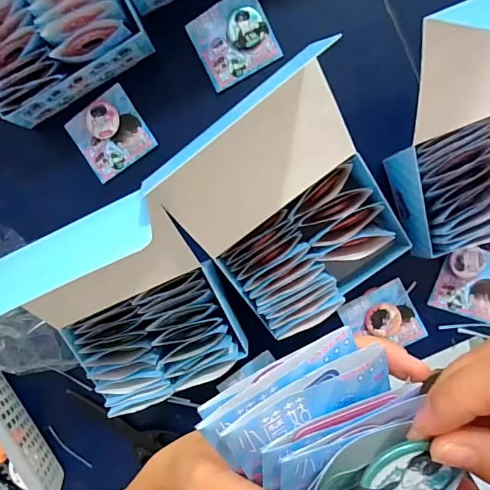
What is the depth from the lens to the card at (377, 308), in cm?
43.7
